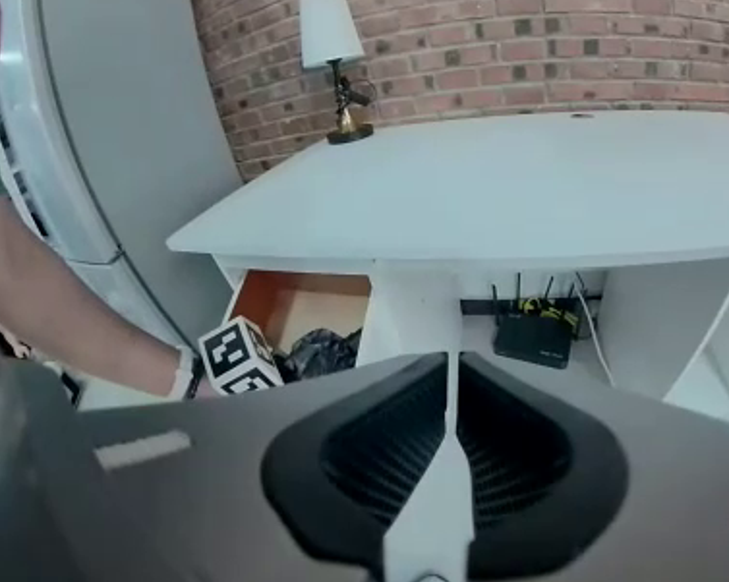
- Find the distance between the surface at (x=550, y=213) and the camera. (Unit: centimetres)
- Approximately 26.0 centimetres.
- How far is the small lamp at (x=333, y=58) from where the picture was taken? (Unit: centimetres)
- Approximately 55.3 centimetres.
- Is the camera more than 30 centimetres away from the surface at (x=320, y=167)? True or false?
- True.
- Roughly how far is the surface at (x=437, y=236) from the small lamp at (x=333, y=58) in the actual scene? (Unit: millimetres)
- Approximately 561 millimetres.
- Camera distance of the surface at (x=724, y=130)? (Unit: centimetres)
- Approximately 24.1 centimetres.
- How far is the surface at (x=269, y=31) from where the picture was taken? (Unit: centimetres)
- Approximately 68.6 centimetres.
